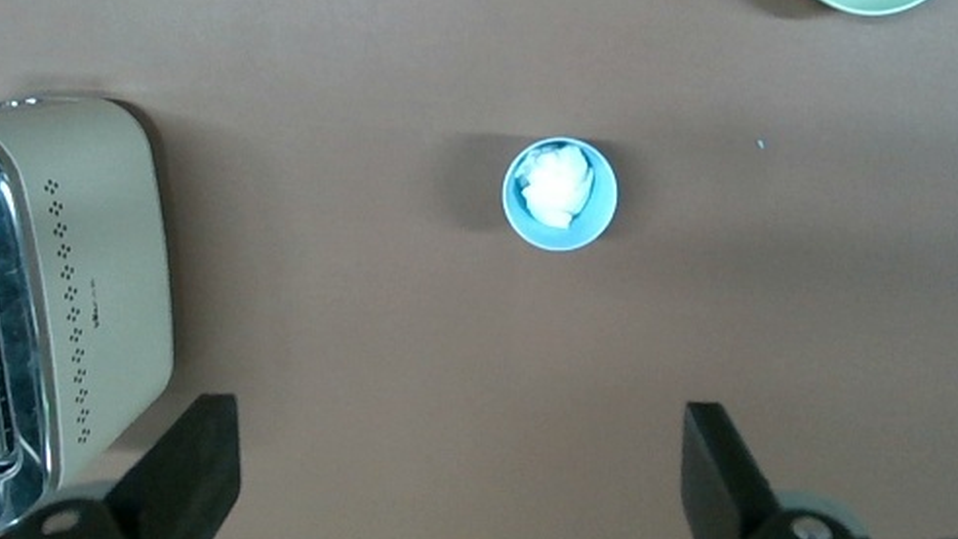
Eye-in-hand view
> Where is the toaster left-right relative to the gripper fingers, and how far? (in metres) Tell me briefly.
The lateral move that lines the hand up with the toaster is 0.264 meters left.
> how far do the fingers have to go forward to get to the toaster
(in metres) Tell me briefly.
The approach-axis offset between the TCP and the toaster is 0.258 meters.
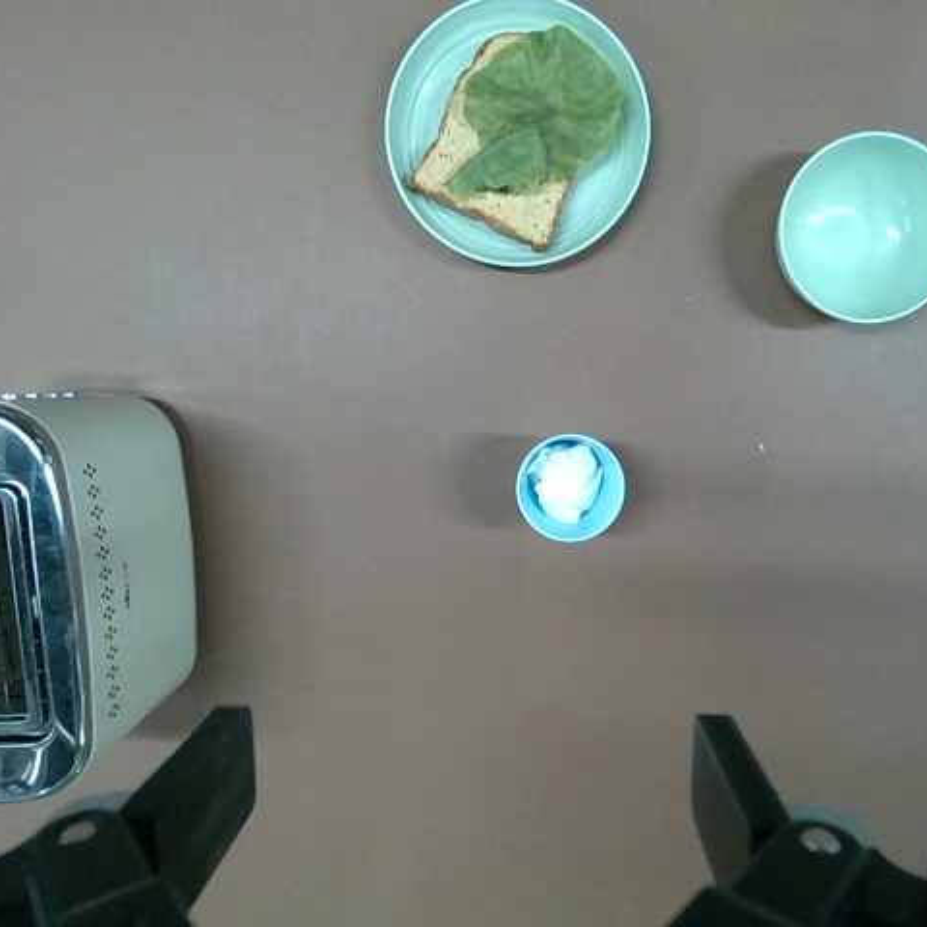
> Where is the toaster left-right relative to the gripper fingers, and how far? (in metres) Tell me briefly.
The lateral move that lines the hand up with the toaster is 0.274 meters left.
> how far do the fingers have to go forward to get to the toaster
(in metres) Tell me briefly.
The approach-axis offset between the TCP and the toaster is 0.278 meters.
